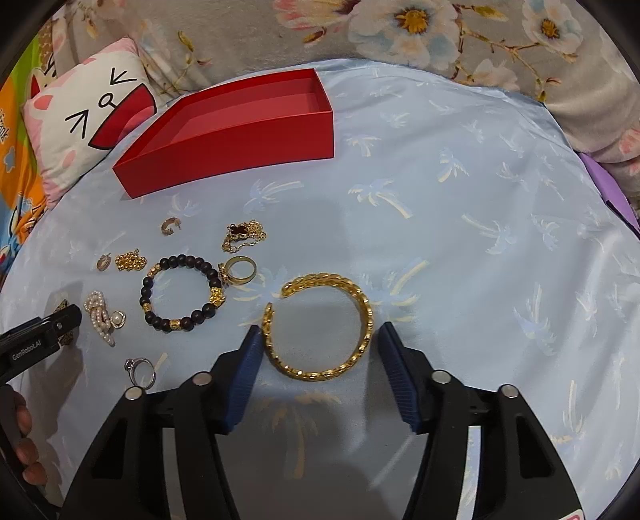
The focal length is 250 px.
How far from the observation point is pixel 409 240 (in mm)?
158

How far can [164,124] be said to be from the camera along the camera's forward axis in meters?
0.272

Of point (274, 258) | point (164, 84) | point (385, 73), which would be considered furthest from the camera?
point (164, 84)

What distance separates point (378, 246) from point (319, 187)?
2.99 inches

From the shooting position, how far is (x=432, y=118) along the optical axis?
26.4cm

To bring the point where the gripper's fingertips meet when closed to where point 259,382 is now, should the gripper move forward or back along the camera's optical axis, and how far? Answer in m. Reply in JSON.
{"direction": "back", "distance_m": 0.018}

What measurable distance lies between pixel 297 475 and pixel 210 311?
100mm

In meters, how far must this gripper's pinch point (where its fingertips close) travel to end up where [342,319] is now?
0.014

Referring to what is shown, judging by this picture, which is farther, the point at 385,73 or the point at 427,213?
the point at 385,73

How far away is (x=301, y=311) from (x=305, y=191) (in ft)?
0.346

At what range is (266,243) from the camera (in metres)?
0.164

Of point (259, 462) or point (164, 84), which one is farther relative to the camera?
point (164, 84)

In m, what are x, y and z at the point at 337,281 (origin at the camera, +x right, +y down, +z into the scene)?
(0.009, 0.007, 0.141)

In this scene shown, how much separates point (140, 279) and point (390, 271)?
180 millimetres

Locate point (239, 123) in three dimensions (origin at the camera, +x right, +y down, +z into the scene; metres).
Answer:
(-0.118, -0.210, 0.297)

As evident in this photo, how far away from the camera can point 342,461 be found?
0.087 meters

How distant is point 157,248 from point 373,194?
0.180 metres

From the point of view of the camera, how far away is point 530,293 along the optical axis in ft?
0.415

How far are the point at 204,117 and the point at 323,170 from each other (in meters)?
0.294

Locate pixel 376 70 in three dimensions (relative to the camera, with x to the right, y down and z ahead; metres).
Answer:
(0.100, -0.361, 0.336)

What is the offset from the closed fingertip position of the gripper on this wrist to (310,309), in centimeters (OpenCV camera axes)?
(-0.7, -1.5, 0.5)

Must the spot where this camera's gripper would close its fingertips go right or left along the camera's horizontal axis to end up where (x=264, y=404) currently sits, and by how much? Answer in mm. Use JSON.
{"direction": "left", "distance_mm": 29}

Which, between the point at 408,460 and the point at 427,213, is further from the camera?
the point at 427,213

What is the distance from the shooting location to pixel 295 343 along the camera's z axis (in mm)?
123

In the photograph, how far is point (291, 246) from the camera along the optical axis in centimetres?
16.1

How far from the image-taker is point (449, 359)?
0.363ft

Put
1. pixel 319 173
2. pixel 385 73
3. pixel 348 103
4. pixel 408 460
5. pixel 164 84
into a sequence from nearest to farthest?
pixel 408 460
pixel 319 173
pixel 348 103
pixel 385 73
pixel 164 84
